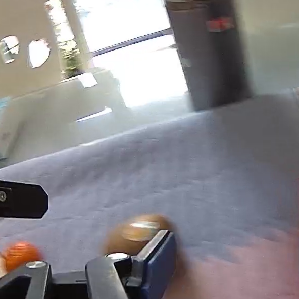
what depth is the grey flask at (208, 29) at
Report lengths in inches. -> around 13.9 inches
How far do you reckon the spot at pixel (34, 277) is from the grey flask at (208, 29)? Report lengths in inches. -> around 12.5 inches
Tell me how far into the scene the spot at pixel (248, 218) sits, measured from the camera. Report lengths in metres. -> around 0.312 metres
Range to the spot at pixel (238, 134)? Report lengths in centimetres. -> around 37.1 centimetres
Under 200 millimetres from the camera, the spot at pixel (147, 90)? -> no
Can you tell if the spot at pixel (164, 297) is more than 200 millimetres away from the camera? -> yes
